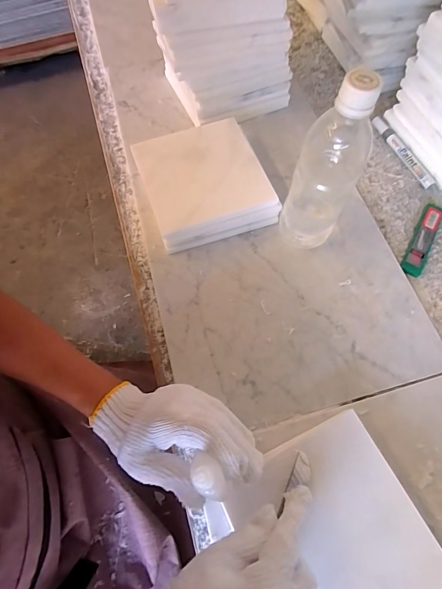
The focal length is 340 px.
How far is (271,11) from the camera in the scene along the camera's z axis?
0.393 metres

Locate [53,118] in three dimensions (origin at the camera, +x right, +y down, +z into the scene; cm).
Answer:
(-83.2, -87.6, 165.4)

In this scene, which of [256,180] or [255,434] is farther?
[256,180]

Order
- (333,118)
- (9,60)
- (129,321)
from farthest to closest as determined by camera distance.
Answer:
(9,60), (129,321), (333,118)

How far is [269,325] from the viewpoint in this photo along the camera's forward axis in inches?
15.68

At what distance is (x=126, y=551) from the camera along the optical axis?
1.288 ft

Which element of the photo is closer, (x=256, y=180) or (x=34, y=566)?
(x=34, y=566)

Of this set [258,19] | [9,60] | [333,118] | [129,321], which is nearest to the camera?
[333,118]

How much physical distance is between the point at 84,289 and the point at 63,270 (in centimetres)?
12.8

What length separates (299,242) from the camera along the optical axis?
428 mm

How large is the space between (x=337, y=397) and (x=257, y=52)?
0.435 metres

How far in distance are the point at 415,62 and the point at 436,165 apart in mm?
138

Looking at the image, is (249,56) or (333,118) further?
(249,56)

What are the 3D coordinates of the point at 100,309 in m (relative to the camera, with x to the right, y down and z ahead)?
(-0.445, 0.055, 1.258)

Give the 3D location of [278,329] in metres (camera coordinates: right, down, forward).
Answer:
(0.066, 0.040, 0.397)

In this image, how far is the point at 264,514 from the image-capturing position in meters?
0.287

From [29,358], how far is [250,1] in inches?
17.98

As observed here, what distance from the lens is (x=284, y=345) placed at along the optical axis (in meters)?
0.392

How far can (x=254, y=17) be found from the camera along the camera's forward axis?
0.395m

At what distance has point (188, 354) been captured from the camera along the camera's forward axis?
386mm

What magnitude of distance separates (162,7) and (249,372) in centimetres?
42.0

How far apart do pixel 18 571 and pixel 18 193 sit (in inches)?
59.17

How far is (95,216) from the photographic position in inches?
56.28
